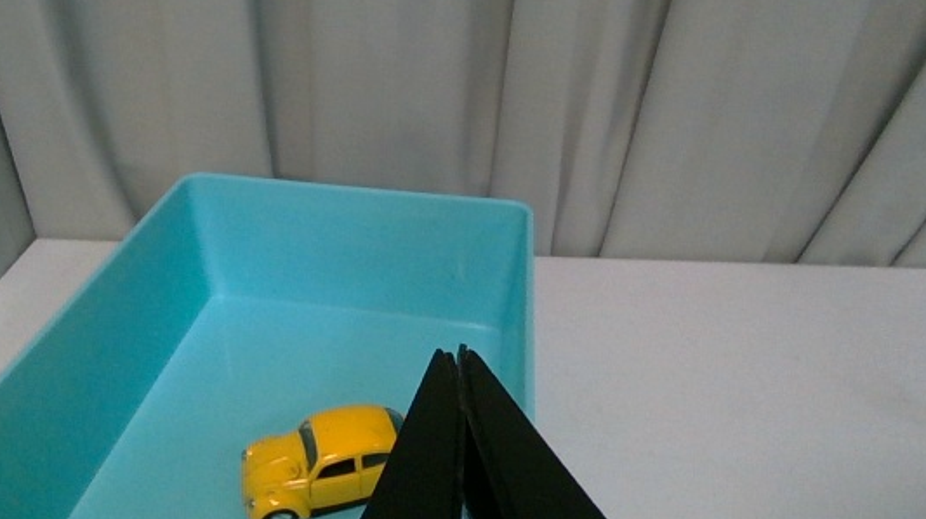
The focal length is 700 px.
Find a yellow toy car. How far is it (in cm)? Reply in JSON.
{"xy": [324, 467], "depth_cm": 34.5}
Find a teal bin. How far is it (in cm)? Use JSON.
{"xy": [259, 304], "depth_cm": 51.0}
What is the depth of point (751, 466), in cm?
40.2
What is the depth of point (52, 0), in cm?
45.6
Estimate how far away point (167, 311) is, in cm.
44.9
